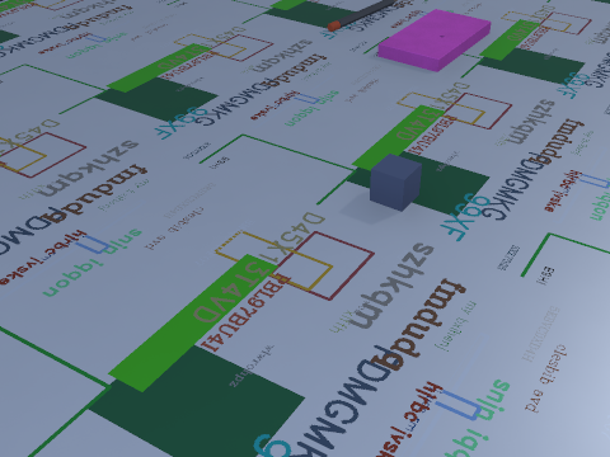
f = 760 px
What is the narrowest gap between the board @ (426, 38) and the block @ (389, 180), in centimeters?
Around 18.8 centimeters.
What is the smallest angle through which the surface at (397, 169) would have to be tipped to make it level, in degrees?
Around 1 degree.
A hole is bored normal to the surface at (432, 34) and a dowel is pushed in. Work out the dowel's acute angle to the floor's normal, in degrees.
Around 0 degrees.
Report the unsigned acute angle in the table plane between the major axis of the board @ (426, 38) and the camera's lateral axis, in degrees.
Around 55 degrees.
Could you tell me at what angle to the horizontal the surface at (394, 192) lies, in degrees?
Around 90 degrees.
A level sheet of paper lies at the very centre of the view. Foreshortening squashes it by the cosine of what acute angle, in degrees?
Around 55 degrees.
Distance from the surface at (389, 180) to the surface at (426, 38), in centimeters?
Around 25.8 centimeters.
